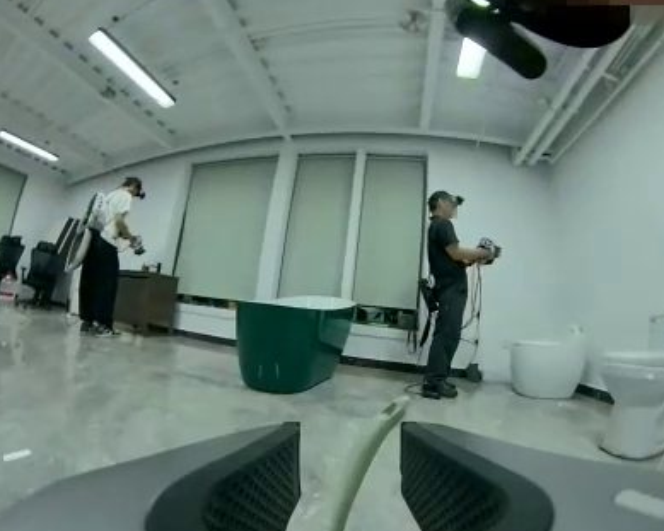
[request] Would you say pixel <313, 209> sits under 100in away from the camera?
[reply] no
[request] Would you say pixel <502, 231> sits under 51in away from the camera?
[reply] no
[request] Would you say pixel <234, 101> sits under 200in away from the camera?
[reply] yes
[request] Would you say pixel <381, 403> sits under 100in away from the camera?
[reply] yes
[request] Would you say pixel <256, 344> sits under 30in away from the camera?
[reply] no
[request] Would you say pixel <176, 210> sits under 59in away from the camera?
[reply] no
